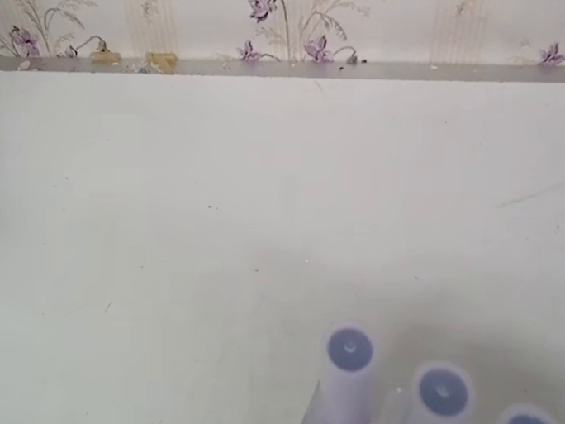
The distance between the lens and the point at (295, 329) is 28.0cm.
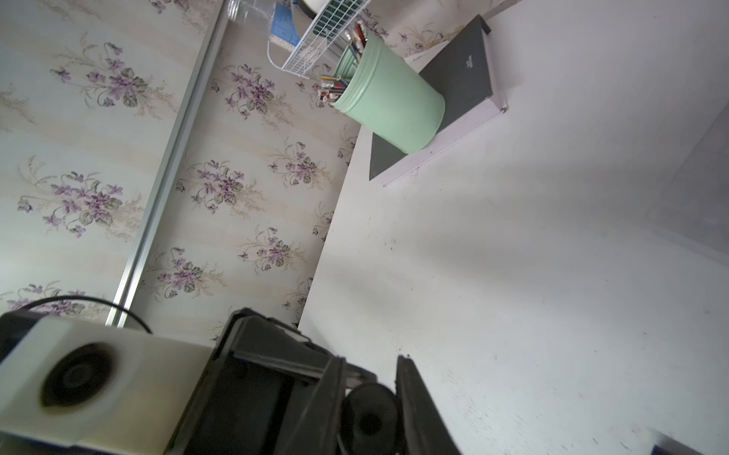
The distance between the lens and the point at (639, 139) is 24.3cm.
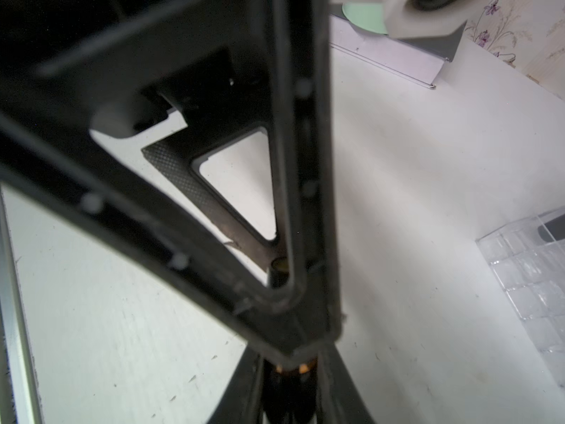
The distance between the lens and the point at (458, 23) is 8.7cm.
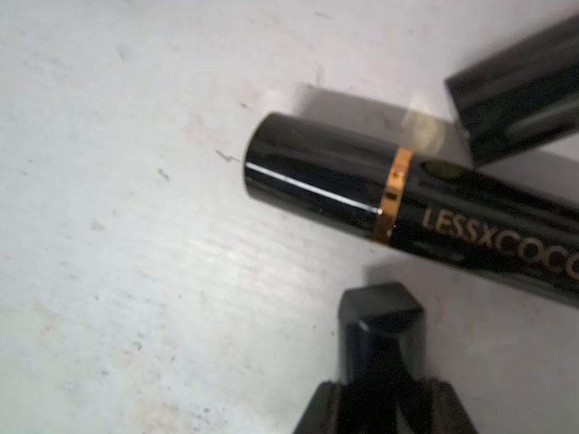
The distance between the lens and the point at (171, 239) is 11.1cm.
